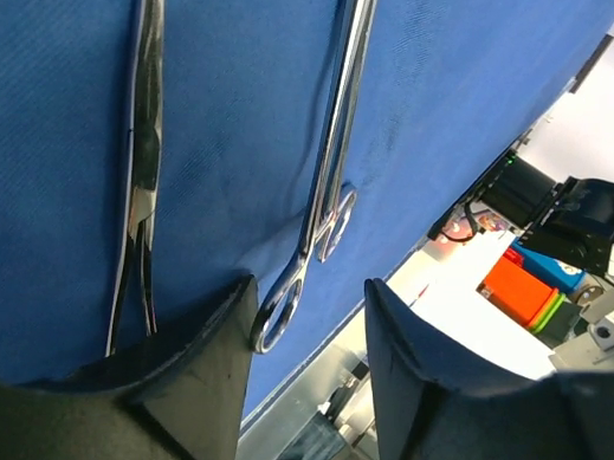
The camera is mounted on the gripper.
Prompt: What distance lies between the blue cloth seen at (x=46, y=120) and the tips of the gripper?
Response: It's 4.0 in.

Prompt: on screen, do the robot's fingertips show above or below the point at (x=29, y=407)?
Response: In the 2D image, the robot's fingertips are above the point at (x=29, y=407).

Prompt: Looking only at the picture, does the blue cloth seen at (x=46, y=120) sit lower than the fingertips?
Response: No.

